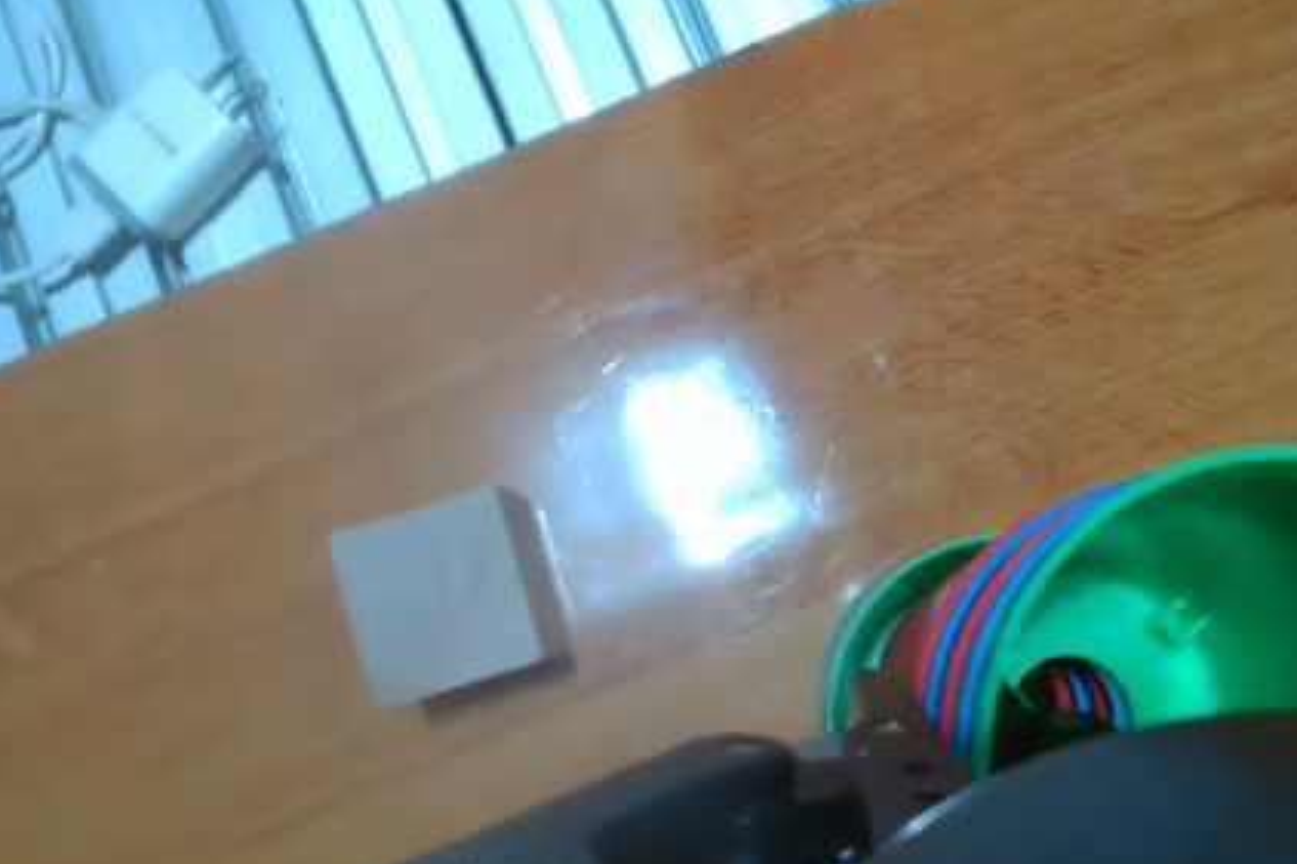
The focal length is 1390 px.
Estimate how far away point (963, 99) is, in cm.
43.5
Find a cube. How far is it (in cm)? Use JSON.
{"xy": [450, 594], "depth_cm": 36.7}
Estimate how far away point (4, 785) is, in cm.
41.6
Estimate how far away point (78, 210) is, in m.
0.430
